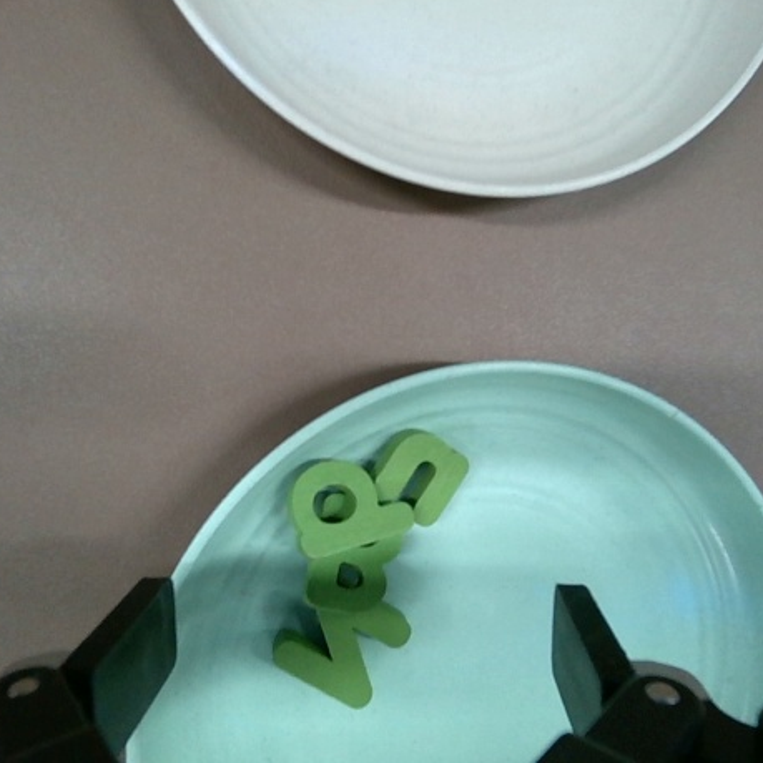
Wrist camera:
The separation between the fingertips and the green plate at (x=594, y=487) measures 3 in.
